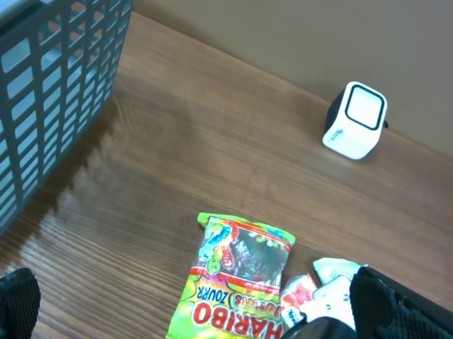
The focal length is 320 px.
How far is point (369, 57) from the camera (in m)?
0.61
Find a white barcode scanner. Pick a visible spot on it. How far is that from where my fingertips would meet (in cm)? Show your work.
Where the fingertips would meet: pixel (193, 285), depth: about 9.5 cm
White barcode scanner: pixel (357, 109), depth: about 58.3 cm
Ahead = object depth - fingertip depth = 58.3 - 9.5 = 48.8 cm
Right of the fingertips: about 30.1 cm
Down from the fingertips: about -15.5 cm
Distance = sqrt(ahead^2 + right^2 + down^2) = sqrt(48.8^2 + 30.1^2 + (-15.5)^2) = 59.4 cm
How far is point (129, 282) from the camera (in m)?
0.37
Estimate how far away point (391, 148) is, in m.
0.67
